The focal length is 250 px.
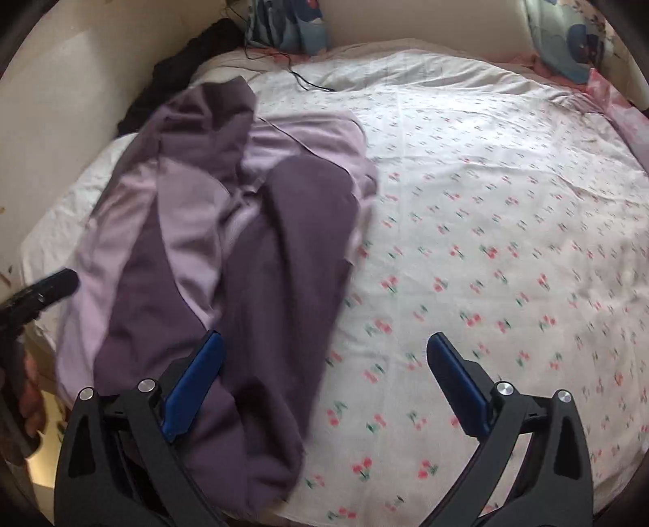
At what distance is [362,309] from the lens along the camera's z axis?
0.588 feet

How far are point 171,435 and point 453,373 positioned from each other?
0.10m

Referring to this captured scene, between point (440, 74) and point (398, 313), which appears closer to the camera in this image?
point (398, 313)

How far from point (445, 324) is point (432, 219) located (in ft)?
0.34

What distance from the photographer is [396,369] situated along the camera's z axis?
149 millimetres

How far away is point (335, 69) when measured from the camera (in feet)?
2.07

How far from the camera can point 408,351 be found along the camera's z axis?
0.15 m

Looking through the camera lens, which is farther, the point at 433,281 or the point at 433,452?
the point at 433,281

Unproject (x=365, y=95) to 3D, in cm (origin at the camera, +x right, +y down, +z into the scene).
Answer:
(10.1, -39.9, 49.2)

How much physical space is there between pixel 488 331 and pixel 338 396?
0.377ft

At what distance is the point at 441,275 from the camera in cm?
18.1

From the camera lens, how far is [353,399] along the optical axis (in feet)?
0.47

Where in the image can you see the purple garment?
(227, 251)

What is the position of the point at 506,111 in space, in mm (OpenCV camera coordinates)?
(421, -348, 376)

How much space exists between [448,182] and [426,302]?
151 mm

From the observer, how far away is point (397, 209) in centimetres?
23.0

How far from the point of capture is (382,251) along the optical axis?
20.5 centimetres

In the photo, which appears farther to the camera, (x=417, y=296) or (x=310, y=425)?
(x=417, y=296)
